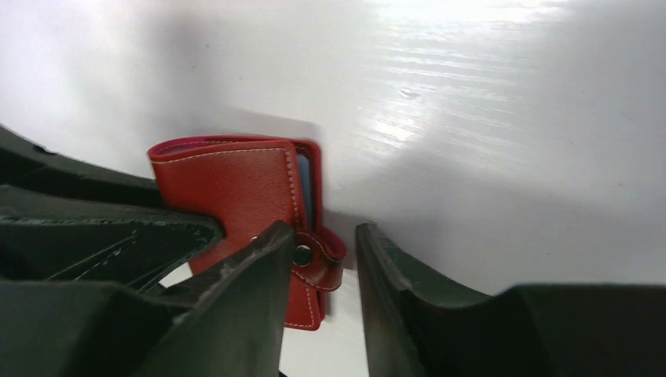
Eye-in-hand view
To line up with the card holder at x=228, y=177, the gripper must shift left.
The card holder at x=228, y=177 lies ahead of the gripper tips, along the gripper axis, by 0.02 m.
